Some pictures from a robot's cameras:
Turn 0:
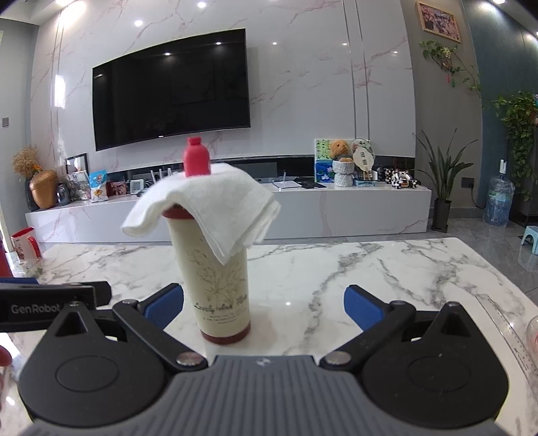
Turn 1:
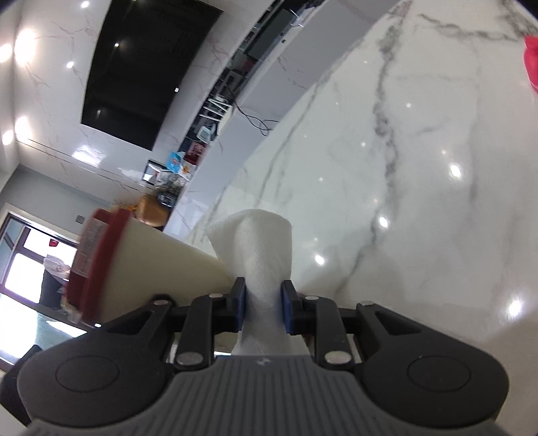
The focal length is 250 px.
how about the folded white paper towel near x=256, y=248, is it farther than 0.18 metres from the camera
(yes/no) no
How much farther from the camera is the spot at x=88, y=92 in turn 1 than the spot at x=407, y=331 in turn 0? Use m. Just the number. 1.25
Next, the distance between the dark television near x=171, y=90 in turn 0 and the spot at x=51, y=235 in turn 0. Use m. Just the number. 1.69
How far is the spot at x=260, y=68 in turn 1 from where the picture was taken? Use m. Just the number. 1.33
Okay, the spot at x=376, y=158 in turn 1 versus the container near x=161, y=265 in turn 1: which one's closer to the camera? container near x=161, y=265 in turn 1
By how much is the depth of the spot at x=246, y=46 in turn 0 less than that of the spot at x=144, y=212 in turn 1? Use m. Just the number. 0.86
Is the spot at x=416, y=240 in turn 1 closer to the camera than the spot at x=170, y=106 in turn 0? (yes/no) yes
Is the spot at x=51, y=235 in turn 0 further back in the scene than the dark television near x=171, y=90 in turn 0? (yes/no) yes
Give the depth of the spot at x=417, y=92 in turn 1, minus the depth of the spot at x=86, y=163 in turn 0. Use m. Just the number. -1.53
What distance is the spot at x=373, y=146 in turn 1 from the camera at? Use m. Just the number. 0.22
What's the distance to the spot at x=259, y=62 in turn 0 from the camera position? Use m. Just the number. 1.44
